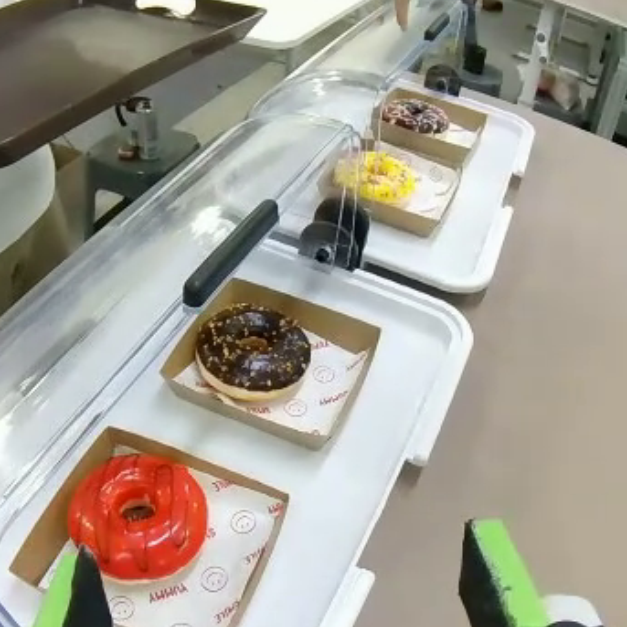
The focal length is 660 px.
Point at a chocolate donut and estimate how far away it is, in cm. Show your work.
Pixel: (251, 348)
Opposite edges: (196, 352), (309, 352)
Size in the image = 309 - 196 = 113 px
Physical size ≈ 9.0 cm
Distance = focal length · physical size / size in the image = 660 · 9.0 / 113 = 52.6 cm
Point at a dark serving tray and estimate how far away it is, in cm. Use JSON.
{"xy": [72, 31], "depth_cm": 62.4}
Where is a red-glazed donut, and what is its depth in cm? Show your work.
Pixel: (141, 507)
Opposite edges: (70, 517), (207, 517)
Size in the image = 207 - 70 = 137 px
Physical size ≈ 8.9 cm
Distance = focal length · physical size / size in the image = 660 · 8.9 / 137 = 42.9 cm
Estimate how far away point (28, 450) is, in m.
0.280
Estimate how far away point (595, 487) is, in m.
0.478
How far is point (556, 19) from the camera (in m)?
1.715
